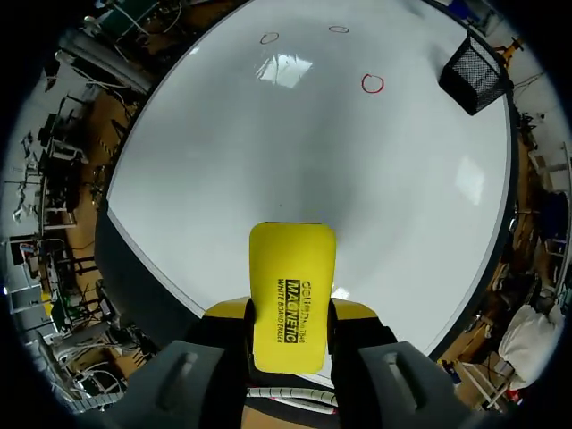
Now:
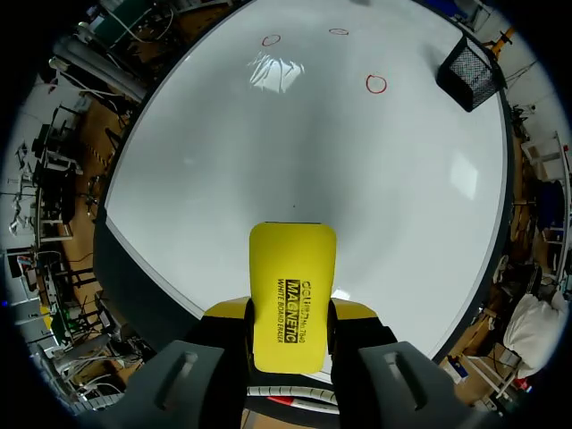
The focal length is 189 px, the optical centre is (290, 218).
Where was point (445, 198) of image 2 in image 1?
[446, 201]
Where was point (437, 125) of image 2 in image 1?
[441, 127]
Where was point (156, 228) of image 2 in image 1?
[157, 220]
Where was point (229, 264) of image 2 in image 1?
[227, 258]
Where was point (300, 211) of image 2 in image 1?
[299, 208]
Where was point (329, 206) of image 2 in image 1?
[328, 204]
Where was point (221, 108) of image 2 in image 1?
[224, 103]
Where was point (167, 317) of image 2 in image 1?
[165, 309]
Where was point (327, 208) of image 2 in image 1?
[326, 206]
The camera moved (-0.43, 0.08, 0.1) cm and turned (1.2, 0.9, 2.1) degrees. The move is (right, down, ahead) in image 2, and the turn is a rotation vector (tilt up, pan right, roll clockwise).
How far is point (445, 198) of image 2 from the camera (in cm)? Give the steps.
Match in image 1: (446, 201)
Lens distortion: too large to triangulate
Depth ≈ 16.1 cm
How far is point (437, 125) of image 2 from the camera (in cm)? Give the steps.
Match in image 1: (441, 127)
Lens distortion: too large to triangulate
Depth ≈ 16.0 cm
